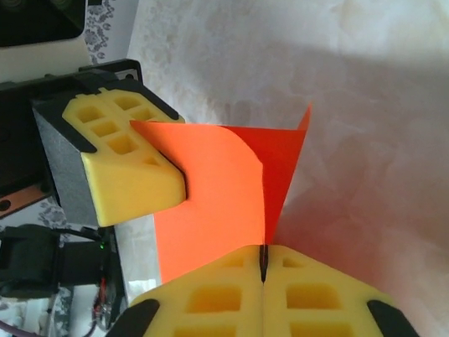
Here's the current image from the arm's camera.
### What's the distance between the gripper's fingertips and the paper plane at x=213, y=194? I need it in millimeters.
44

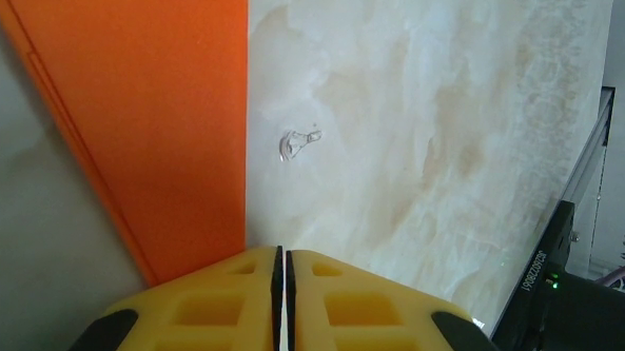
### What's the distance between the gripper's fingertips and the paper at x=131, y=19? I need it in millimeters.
63

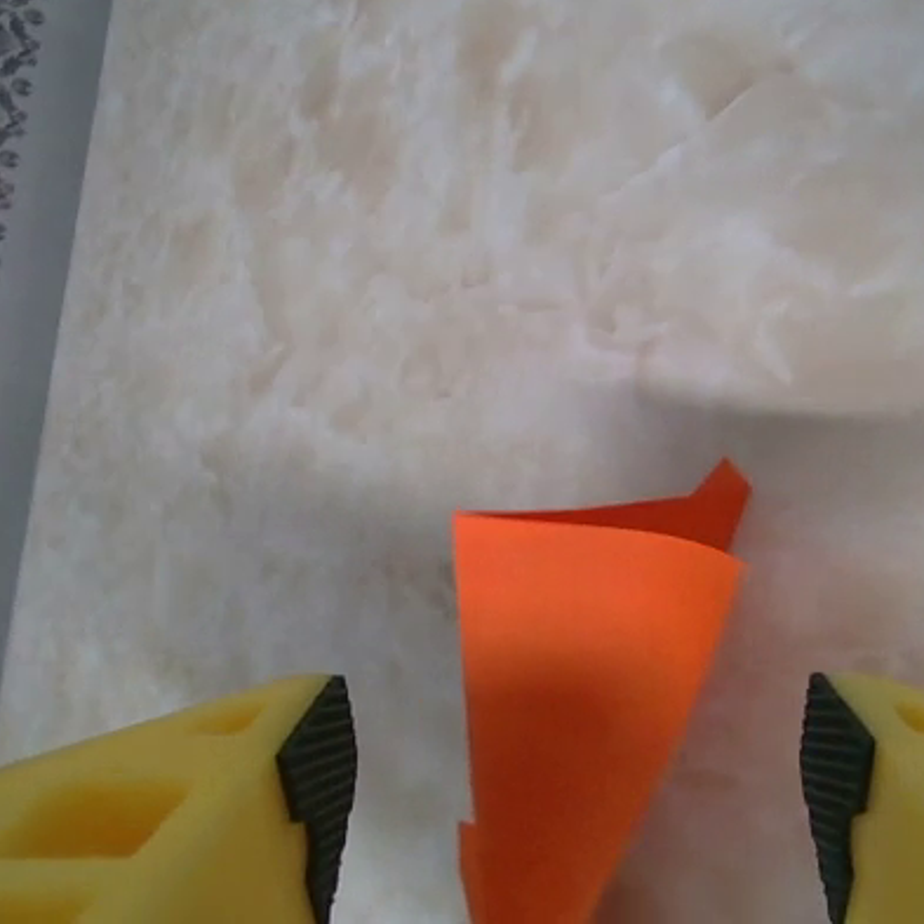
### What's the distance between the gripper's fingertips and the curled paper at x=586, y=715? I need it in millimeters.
136

